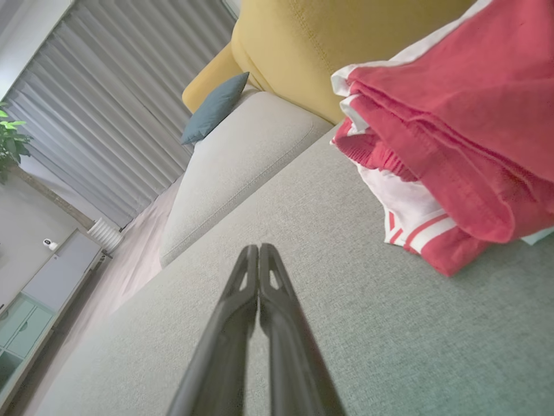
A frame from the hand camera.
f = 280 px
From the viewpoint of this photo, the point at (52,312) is 6.8 feet away.
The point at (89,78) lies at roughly 10.6 feet from the camera.
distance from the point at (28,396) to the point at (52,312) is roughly 2.0 feet
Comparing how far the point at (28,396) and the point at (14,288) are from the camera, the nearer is the point at (28,396).
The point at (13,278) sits 7.5 feet from the camera.
